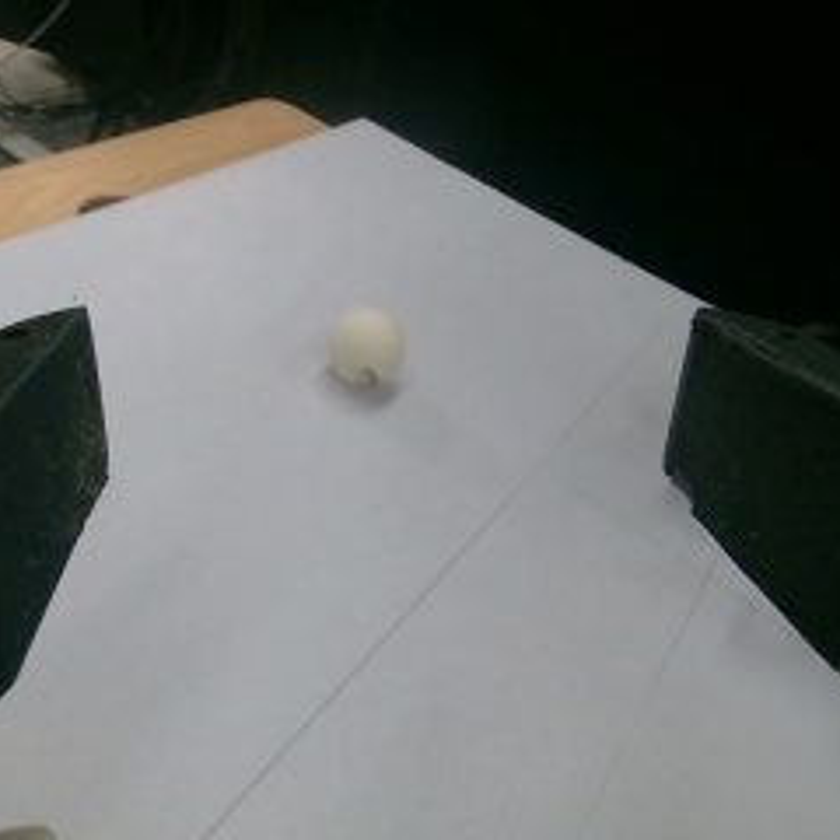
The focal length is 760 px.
- Edge to edge, how wide is the ping-pong ball at [369, 341]? (in cm) Roughly is fine.
- roughly 4 cm
